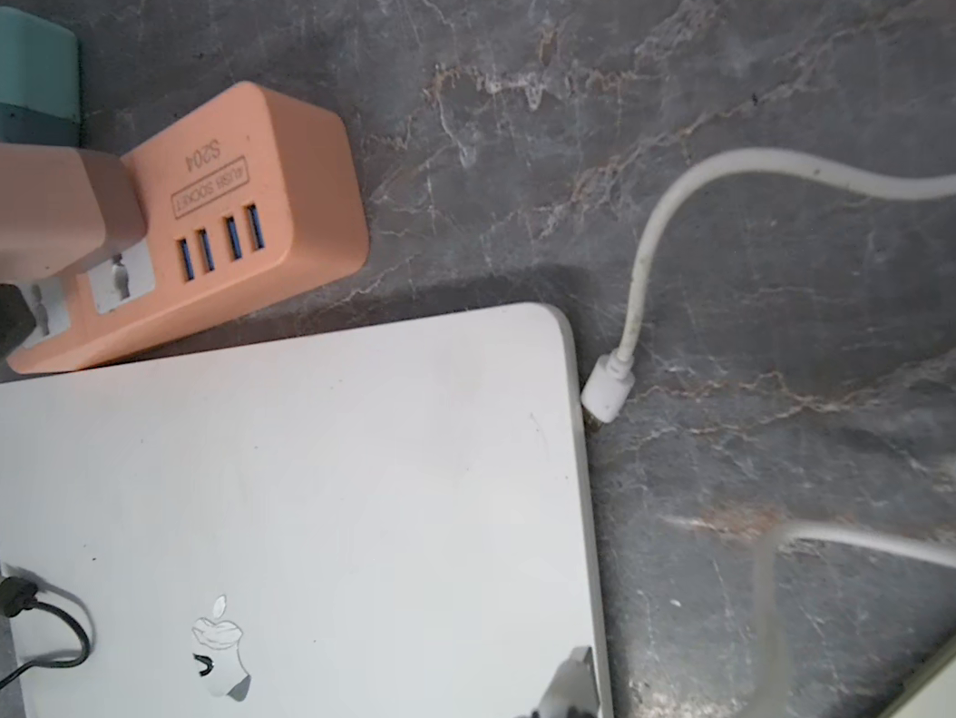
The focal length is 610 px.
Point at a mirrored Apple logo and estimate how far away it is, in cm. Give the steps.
Position in the image: (227, 678)
Edges: (212, 612), (227, 697)
Apparent size = √((227 − 212)² + (697 − 612)²) = 86 px
Actual size ≈ 3.1 cm
Distance = focal length × actual size / apparent size = 610 × 3.1 / 86 = 22.0 cm
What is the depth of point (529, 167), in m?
0.169
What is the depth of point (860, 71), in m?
0.135
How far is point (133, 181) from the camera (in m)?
0.193
